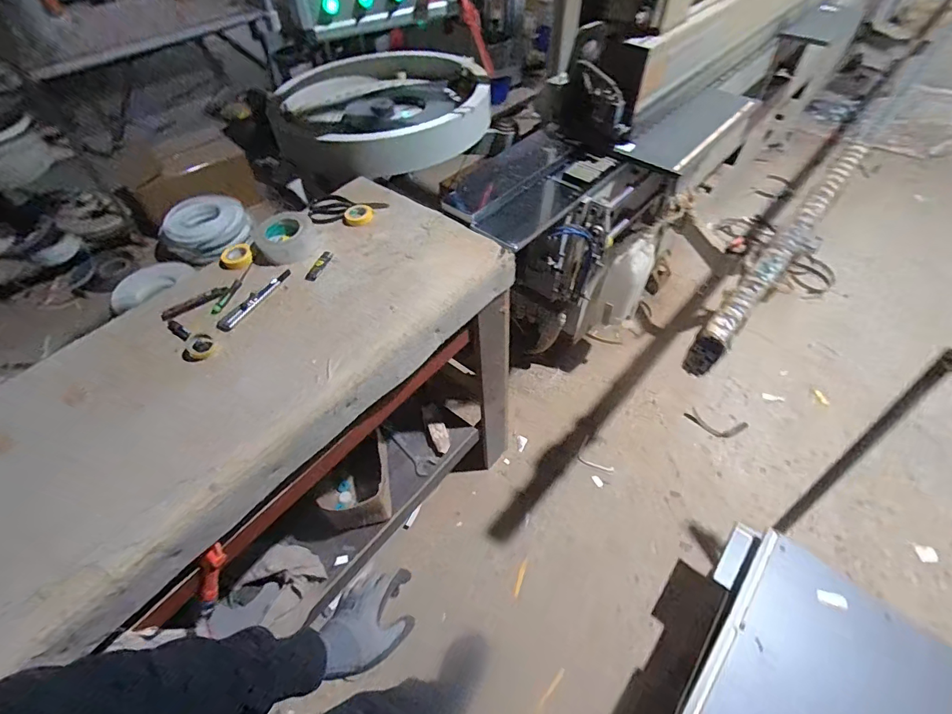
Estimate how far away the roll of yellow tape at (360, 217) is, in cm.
105.5
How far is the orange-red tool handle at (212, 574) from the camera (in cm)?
72.1
